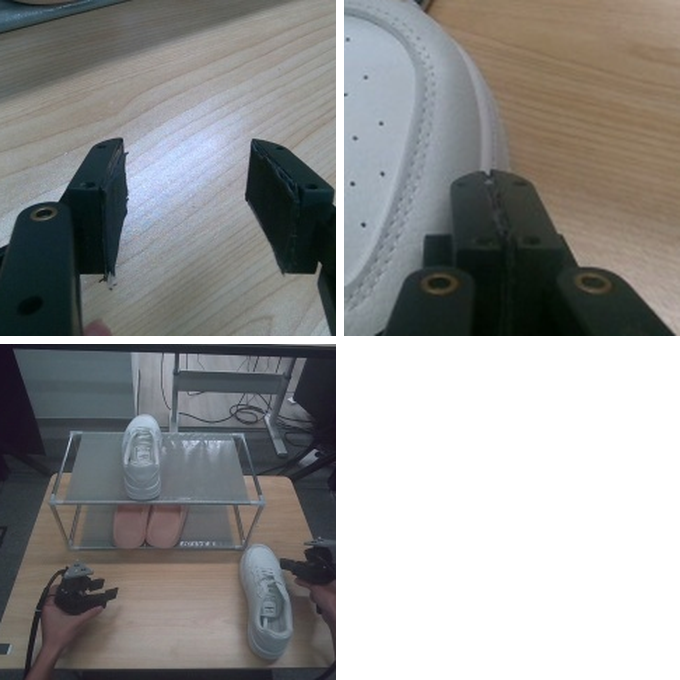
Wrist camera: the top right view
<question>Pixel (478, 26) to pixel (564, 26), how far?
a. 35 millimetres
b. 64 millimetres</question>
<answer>a</answer>
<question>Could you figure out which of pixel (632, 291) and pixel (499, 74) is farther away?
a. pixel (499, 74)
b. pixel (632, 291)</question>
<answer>a</answer>
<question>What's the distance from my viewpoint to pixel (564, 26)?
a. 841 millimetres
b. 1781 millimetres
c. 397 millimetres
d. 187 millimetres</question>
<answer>d</answer>
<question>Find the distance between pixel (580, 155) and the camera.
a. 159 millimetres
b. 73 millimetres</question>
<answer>a</answer>
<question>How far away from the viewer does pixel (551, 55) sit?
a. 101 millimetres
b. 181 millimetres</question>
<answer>b</answer>
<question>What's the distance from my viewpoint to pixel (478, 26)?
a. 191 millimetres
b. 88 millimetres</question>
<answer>a</answer>
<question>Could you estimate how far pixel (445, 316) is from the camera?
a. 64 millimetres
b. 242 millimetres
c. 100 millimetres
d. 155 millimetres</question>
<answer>a</answer>
